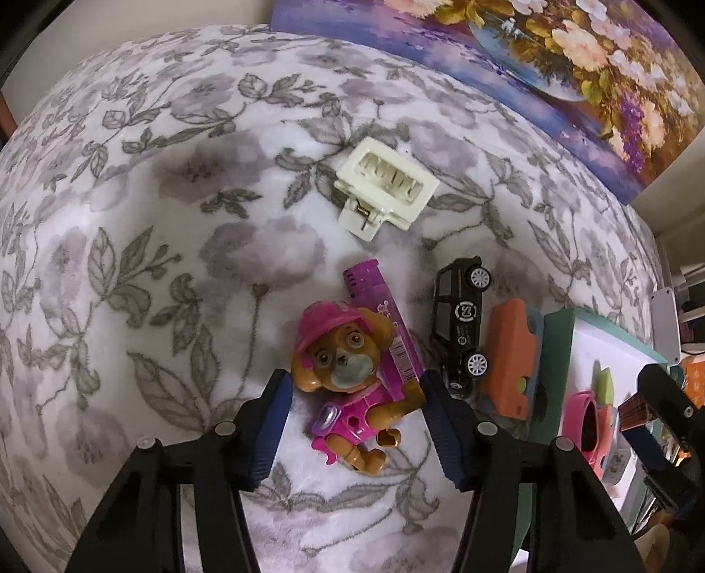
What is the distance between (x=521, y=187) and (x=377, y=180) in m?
0.147

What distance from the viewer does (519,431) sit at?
0.142 m

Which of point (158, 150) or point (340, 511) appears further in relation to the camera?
point (158, 150)

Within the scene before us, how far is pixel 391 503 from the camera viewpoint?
0.117m

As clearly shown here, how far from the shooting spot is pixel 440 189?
7.14 inches

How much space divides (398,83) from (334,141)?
0.407 ft

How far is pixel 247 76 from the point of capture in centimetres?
18.9

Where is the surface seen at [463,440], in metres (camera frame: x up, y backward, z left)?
(-0.046, -0.070, -0.034)

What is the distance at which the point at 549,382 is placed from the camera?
5.54 inches

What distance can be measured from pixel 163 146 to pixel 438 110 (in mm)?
235

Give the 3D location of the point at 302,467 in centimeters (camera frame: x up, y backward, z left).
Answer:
(-9.0, -11.6, 2.6)

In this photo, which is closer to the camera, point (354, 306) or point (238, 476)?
point (238, 476)

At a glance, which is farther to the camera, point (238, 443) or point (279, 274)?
point (279, 274)

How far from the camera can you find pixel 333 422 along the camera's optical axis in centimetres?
10.9

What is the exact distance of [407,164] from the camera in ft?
0.475

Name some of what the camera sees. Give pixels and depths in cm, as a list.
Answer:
- purple lighter (369, 289): 13.9 cm
- black toy car (463, 328): 12.2 cm
- orange toy knife (508, 360): 13.2 cm

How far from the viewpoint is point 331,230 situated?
6.15 inches

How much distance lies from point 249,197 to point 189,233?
0.042 m
